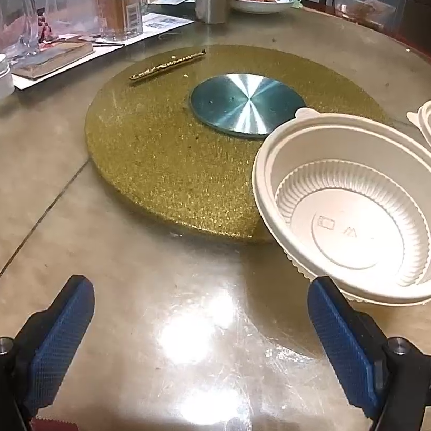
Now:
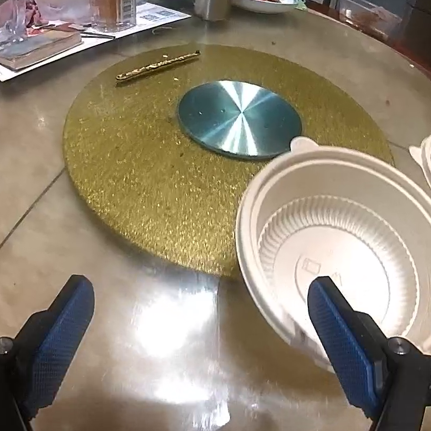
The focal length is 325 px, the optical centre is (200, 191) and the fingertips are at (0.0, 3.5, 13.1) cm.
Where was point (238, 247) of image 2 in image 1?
[258, 203]
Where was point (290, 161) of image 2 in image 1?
[295, 126]
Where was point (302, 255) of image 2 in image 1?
[317, 214]
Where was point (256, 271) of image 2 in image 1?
[278, 218]
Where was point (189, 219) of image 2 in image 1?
[208, 191]
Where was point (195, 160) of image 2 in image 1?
[210, 142]
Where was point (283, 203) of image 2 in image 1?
[294, 167]
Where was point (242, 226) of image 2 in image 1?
[258, 183]
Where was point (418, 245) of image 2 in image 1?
[426, 199]
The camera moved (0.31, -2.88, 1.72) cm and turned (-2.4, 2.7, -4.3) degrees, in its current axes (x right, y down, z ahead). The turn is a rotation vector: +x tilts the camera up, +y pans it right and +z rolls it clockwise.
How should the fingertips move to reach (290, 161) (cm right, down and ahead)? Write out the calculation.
Match in image 1: (295, 126)
Lens distortion: small
With the camera's turn undone = (295, 126) rotated by (2.4, -2.7, 4.3) degrees = (284, 119)
Shift in y = 119 − 161 = -42 px
Pixels from centre = 119 − 191 = -72 px
Depth = (focal length × move down − pixels from centre × move ahead) / shift = (325 × (-2.88) − (-72) × 1.72) / (-42) = (-936 − (-123.84)) / (-42) = -812.16 / (-42) = 19.3 cm
Right of the camera ≈ 5.5 cm
Down from the camera ≈ -1.9 cm
From the fingertips = (right, down, depth) − fingertips = (5.5, -1.9, 19.3) − (0.0, 3.5, 13.1) = (5.5, -5.4, 6.2) cm
Is that point where the fingertips would close? no
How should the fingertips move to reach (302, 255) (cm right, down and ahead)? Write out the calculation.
Match in image 1: (317, 214)
Lens distortion: small
With the camera's turn undone = (317, 214) rotated by (2.4, -2.7, 4.3) degrees = (298, 208)
Shift in y = 208 − 255 = -47 px
Pixels from centre = 208 − 191 = 17 px
Depth = (focal length × move down − pixels from centre × move ahead) / shift = (325 × (-2.88) − 17 × 1.72) / (-47) = (-936 − 29.24) / (-47) = -965.24 / (-47) = 20.5 cm
Right of the camera ≈ 6.8 cm
Down from the camera ≈ 4.2 cm
From the fingertips = (right, down, depth) − fingertips = (6.8, 4.2, 20.5) − (0.0, 3.5, 13.1) = (6.8, 0.7, 7.4) cm
Is that point where the fingertips would close? no
